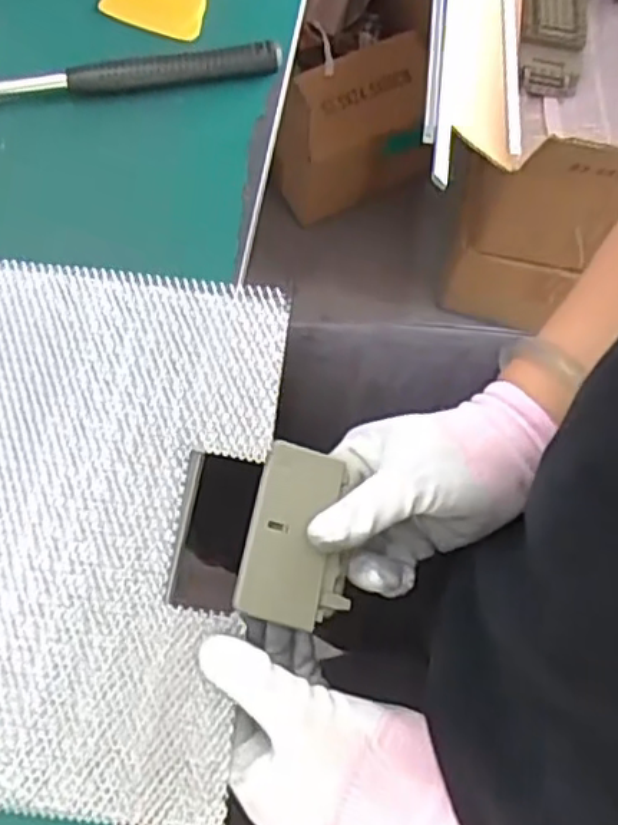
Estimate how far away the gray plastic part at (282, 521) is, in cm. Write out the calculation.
Opposite edges: (325, 454), (284, 627)
True size ≈ 8.9 cm
Size in the image = √((325 - 284)² + (627 - 454)²) = 178 px
Focal length ≈ 800 px
Depth = focal length · true size / size in the image = 800 · 8.9 / 178 = 40.0 cm
